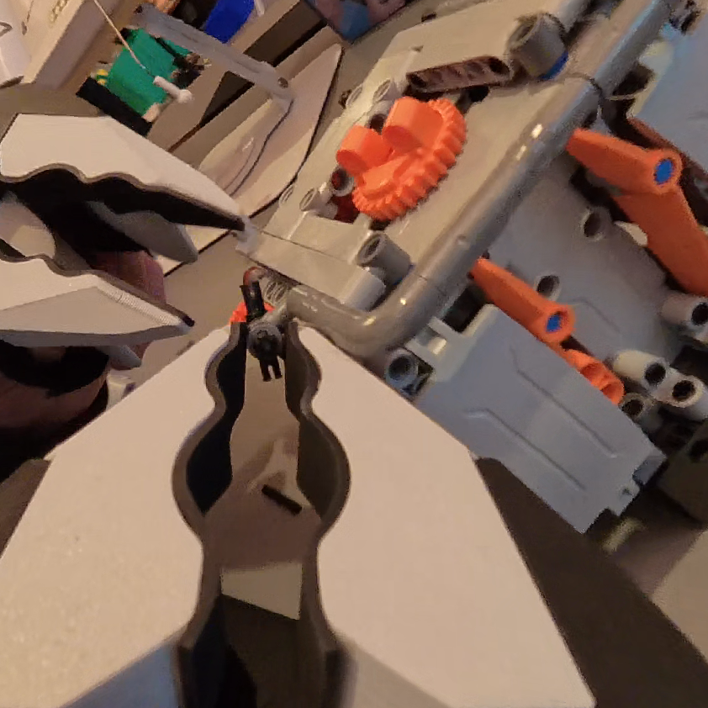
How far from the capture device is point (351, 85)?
1.665 feet

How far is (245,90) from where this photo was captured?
2.501 ft

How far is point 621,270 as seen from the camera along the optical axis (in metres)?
0.159

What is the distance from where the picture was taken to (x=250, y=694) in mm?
221

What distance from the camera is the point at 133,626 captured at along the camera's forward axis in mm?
67

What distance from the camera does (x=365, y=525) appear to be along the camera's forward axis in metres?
0.084

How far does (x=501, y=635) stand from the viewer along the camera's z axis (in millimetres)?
72

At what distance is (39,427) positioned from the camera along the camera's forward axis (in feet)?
0.993

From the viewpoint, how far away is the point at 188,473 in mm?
91
